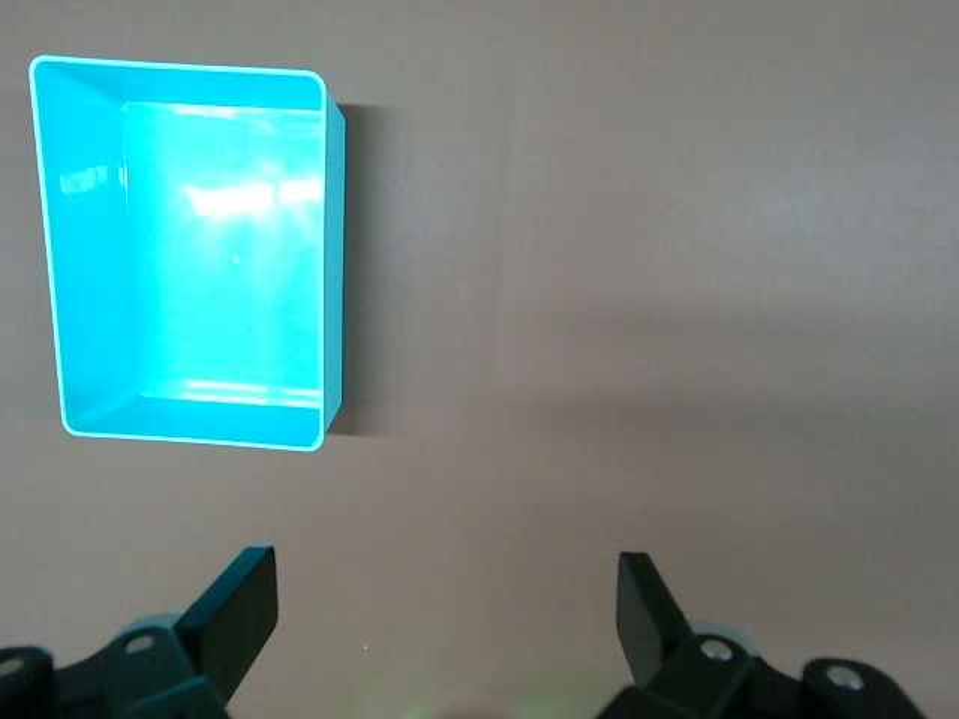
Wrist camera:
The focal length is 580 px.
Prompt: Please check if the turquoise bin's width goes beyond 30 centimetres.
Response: No

